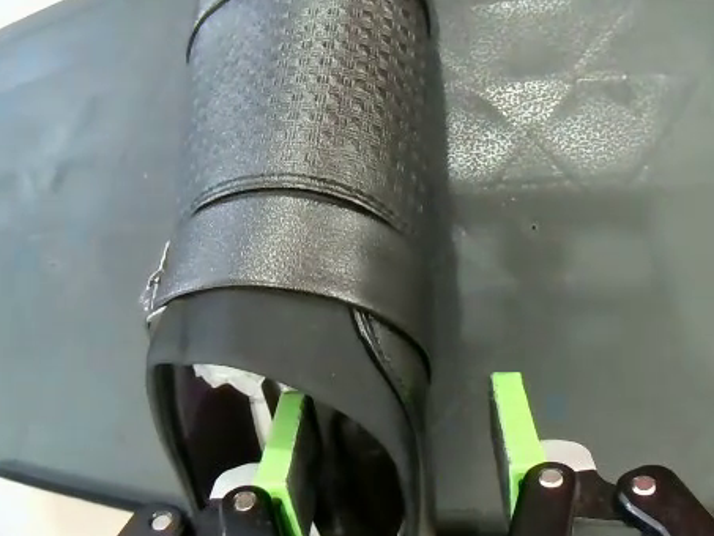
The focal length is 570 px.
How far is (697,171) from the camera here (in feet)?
0.551

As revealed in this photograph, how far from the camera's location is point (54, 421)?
0.904ft

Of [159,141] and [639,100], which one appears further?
[159,141]

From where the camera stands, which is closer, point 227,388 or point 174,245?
point 174,245

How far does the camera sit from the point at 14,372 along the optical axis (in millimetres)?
278

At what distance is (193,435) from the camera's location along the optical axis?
0.515 feet

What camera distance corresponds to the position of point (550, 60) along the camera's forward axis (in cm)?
17.6

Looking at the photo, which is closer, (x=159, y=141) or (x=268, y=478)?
(x=268, y=478)

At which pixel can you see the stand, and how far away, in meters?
[629, 183], 0.176 meters

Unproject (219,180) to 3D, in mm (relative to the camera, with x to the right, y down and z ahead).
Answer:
(-33, -21, 134)

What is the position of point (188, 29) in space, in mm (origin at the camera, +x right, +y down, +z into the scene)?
(-69, -95, 210)

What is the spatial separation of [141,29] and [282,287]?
0.163 meters

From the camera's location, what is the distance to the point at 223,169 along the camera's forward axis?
13.5 cm

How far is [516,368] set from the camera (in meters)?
0.200

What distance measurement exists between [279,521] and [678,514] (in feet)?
0.238

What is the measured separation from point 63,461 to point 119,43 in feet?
0.723

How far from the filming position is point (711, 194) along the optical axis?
168 millimetres

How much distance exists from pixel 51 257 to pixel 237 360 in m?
0.190
